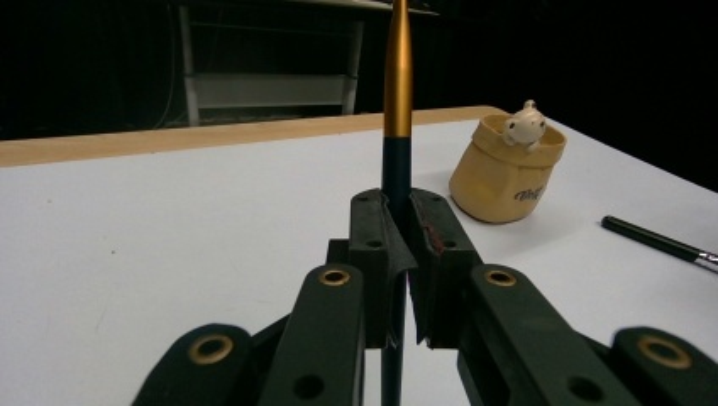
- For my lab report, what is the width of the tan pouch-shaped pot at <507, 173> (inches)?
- about 2.9 inches
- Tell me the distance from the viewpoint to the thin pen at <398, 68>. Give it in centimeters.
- about 8.2 centimeters
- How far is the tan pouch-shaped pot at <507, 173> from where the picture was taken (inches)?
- about 11.7 inches
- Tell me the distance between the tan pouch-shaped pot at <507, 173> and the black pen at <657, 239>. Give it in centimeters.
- about 15.9 centimeters
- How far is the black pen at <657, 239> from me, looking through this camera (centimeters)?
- about 32.5 centimeters
